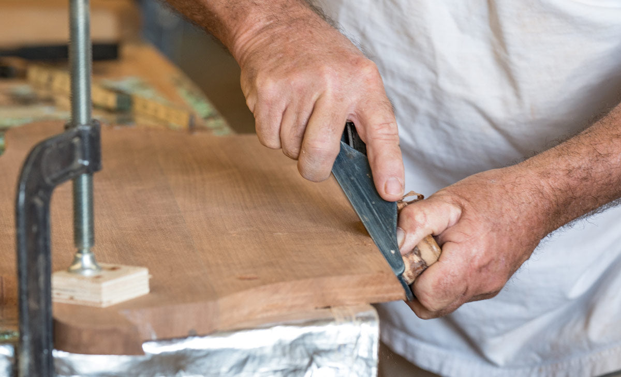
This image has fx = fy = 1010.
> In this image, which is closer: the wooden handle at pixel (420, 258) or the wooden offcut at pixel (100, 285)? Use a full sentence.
The wooden handle at pixel (420, 258) and the wooden offcut at pixel (100, 285) differ in depth, and the closer of them is the wooden offcut.
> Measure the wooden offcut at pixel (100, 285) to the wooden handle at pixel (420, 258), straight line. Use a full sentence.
A straight line from the wooden offcut at pixel (100, 285) to the wooden handle at pixel (420, 258) would be 31.1 cm long.
